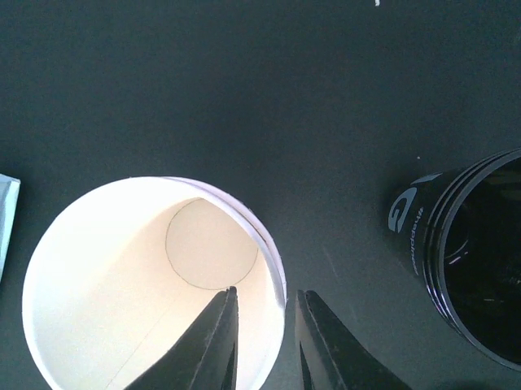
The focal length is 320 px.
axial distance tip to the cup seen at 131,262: 0.053m
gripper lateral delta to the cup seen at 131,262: 0.065m left
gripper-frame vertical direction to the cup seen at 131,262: down
